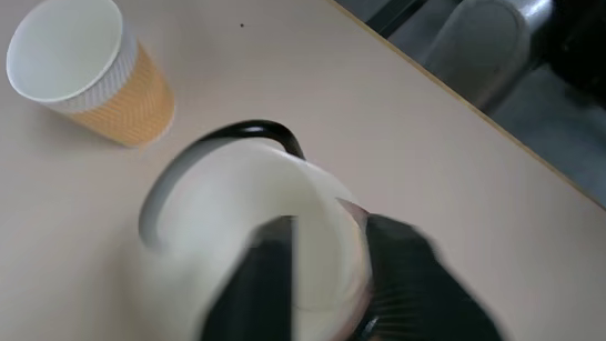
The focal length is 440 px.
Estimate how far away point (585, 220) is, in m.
0.24
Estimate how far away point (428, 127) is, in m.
0.27
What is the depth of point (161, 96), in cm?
28.7
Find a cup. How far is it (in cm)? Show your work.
Location: (52, 63)
Opposite edges: (72, 119), (122, 16)
Apparent size = sqrt((122 - 72)^2 + (119 - 16)^2) = 114 px
Actual size: about 6.5 cm
Depth = focal length * actual size / apparent size = 440 * 6.5 / 114 = 25.1 cm
